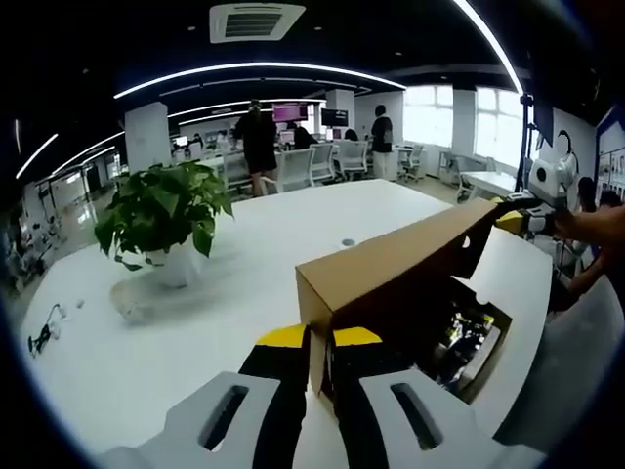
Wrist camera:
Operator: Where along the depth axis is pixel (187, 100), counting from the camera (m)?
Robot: 4.01
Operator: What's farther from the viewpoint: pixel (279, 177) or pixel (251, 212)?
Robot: pixel (279, 177)
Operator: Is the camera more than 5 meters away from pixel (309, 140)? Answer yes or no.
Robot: no
